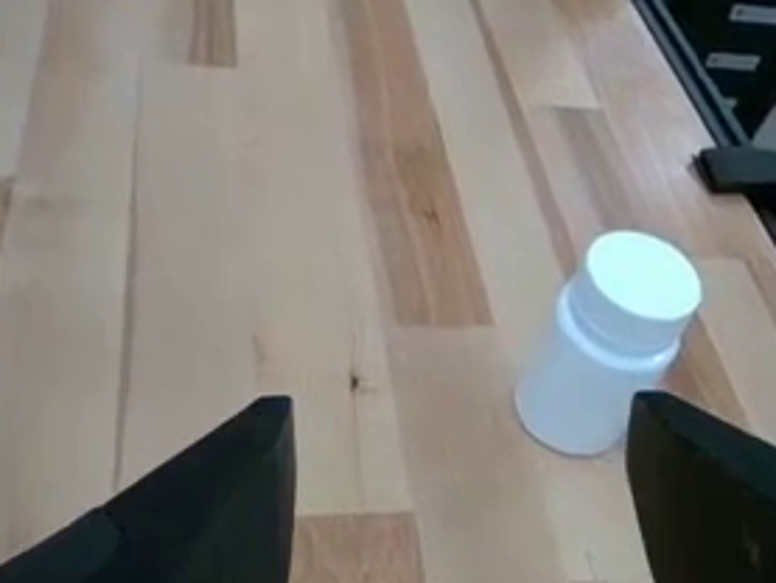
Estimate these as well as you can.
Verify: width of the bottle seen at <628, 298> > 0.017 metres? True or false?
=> True
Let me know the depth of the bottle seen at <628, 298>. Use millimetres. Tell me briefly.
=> From the lens, the bottle seen at <628, 298> is about 259 millimetres away.
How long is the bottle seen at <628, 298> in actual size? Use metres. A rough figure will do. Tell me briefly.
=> The real-world length of the bottle seen at <628, 298> comes to approximately 0.08 metres.
